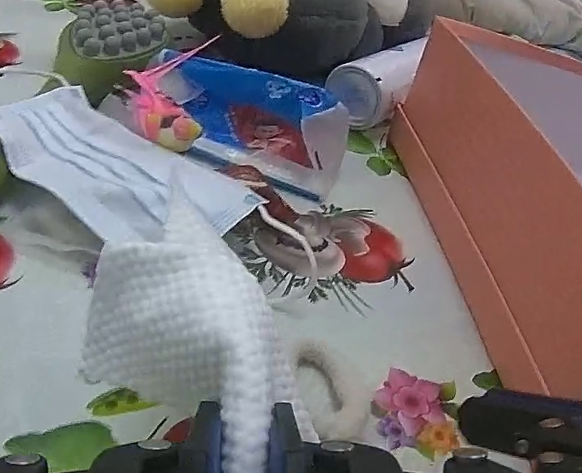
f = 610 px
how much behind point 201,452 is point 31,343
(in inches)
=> 6.8
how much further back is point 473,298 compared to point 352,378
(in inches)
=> 2.6
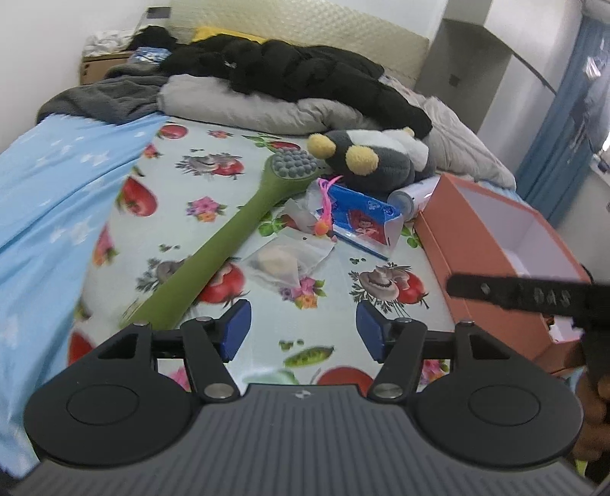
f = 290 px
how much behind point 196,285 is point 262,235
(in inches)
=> 4.4
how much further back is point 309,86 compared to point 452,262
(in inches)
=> 11.6
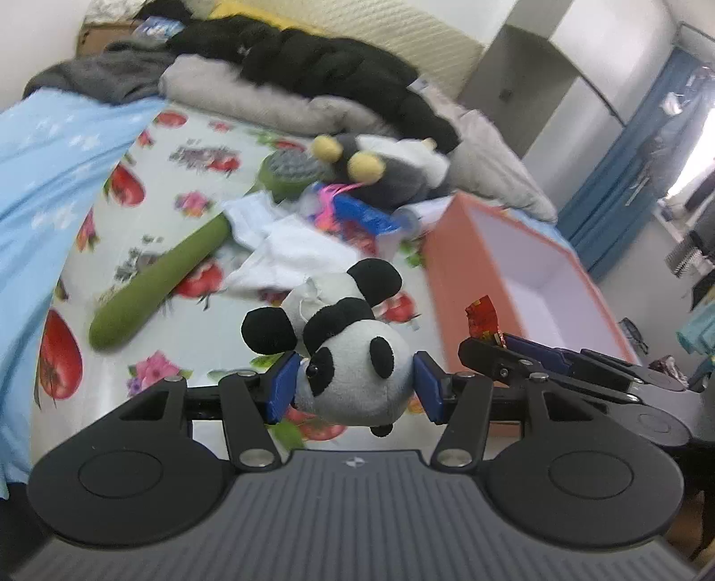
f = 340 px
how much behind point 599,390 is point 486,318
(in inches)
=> 3.2
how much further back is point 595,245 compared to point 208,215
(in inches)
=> 63.7
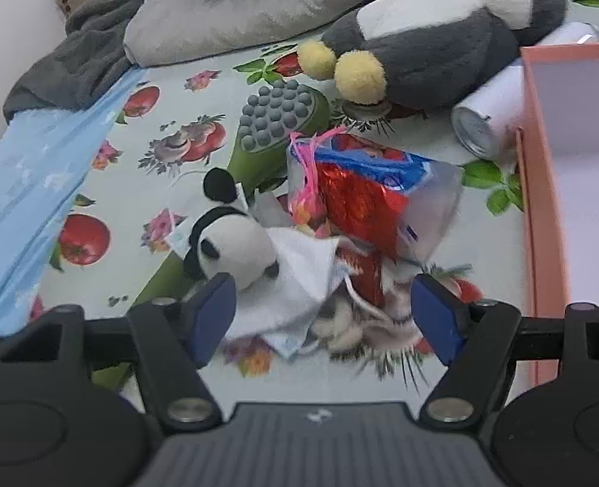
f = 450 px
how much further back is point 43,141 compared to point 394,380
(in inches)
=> 15.3
